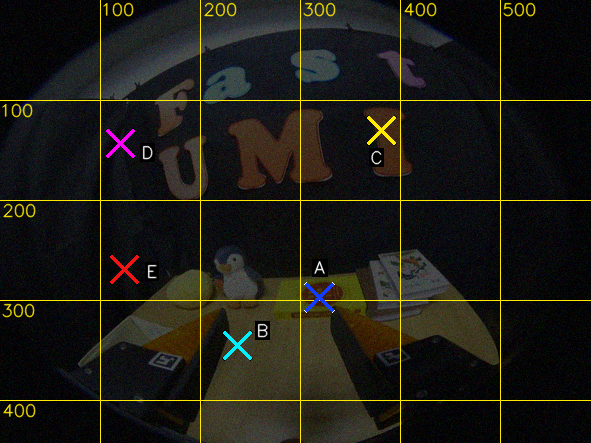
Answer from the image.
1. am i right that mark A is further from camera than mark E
no
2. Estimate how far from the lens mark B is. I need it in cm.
38.0
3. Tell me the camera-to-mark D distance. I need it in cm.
80.6
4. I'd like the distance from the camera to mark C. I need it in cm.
57.7
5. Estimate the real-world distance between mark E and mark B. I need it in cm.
87.6
